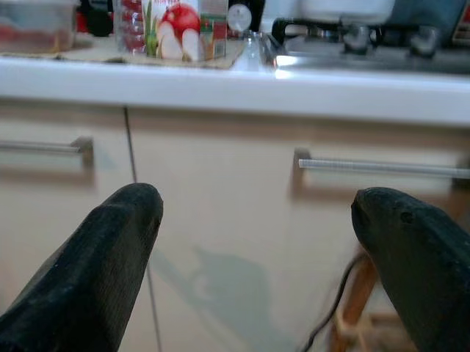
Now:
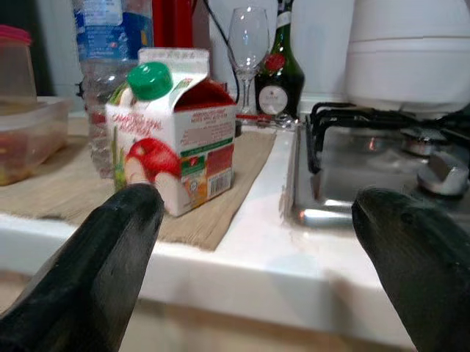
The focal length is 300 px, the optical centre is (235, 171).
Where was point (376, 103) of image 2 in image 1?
[322, 16]
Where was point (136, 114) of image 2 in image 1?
out of view
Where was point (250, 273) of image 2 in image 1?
[250, 80]
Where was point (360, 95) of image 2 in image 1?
[311, 9]
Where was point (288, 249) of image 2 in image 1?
[270, 73]
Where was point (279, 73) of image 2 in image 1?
out of view
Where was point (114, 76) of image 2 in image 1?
out of view
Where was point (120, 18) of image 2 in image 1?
out of view
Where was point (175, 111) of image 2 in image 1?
out of view
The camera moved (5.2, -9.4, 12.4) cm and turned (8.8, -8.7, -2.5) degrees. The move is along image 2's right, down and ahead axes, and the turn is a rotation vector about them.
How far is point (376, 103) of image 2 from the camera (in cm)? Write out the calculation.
Match in image 1: (322, 16)
Lens distortion: small
Corrected for the turn = (322, 16) rotated by (-8.8, 8.7, 2.5) degrees = (372, 68)
Parallax in y = 68 − 103 = -35 px
Pixels from centre = 68 − 171 = -103 px
Depth = (focal length × move down − pixels from centre × move ahead) ÷ parallax = (300 × (-9.4) − (-103) × 12.4) ÷ (-35) = (-2820 − (-1277.2)) ÷ (-35) = -1542.8 ÷ (-35) = 44.1 cm
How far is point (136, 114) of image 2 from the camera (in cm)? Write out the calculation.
Match in image 1: out of view, so can't triangulate
Depth by eye ≈ 19.3 cm
